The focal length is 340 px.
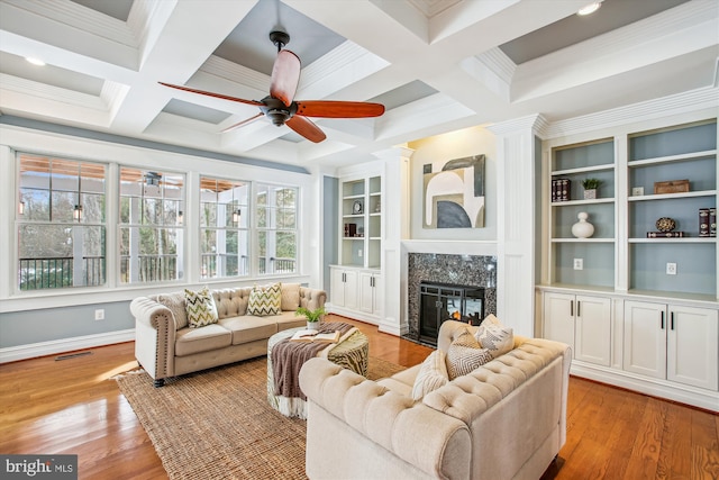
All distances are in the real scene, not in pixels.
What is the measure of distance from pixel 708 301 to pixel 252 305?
4.44 meters

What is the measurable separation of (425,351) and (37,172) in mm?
5193

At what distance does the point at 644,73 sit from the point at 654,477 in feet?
9.38

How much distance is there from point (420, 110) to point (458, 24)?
6.16ft

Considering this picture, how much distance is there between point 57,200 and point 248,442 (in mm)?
3939

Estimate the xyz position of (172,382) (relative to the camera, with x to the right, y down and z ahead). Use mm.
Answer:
(-1786, 1363, 3232)

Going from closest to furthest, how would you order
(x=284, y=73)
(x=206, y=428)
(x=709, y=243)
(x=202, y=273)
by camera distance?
(x=284, y=73) < (x=206, y=428) < (x=709, y=243) < (x=202, y=273)

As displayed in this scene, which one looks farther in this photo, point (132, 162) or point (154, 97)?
point (132, 162)

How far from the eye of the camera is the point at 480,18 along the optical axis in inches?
80.4

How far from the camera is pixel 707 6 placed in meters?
2.26

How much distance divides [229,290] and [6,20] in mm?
2971

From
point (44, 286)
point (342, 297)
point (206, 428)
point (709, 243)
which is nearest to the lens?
point (206, 428)

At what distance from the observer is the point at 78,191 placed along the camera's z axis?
14.0 ft

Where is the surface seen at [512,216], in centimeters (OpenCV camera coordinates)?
(174, -27, 385)

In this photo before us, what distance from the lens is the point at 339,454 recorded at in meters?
1.63

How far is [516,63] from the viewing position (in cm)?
315

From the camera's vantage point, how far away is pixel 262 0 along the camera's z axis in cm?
231

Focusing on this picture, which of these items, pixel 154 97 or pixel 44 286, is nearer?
pixel 154 97

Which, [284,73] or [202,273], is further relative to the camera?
[202,273]

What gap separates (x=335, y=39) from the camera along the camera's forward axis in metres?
2.79

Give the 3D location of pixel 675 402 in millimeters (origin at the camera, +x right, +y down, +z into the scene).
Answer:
(2789, 1436, 2984)

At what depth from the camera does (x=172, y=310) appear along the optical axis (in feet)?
11.5

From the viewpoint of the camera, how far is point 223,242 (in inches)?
216
